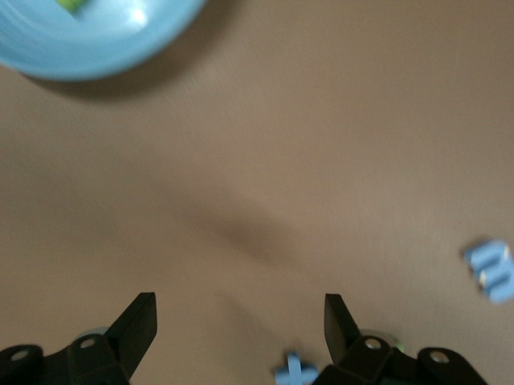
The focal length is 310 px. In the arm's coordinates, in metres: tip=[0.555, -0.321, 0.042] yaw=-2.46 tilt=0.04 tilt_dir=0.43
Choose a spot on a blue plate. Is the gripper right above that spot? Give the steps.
Blue plate: at (100, 40)
Where the gripper would land: (247, 280)
Offset right in the image ≈ -0.088 m
Offset up in the image ≈ 0.159 m
Image right, in the arm's axes = (cos(yaw), sin(yaw)) = (cos(-2.46), sin(-2.46)) = (-0.777, -0.630)
Image up, in the arm's axes = (-sin(yaw), cos(yaw)) = (0.630, -0.777)
Move = offset right × image right + offset up × image up = -0.088 × (-0.777, -0.630) + 0.159 × (0.630, -0.777) = (0.169, -0.068) m
Target = tip + move = (0.555, -0.321) + (0.169, -0.068) = (0.724, -0.389) m
Length of the move = √(0.169² + (-0.068)²) = 0.182 m
Lined up (within 0.02 m)? 0.182 ≥ 0.02, so no
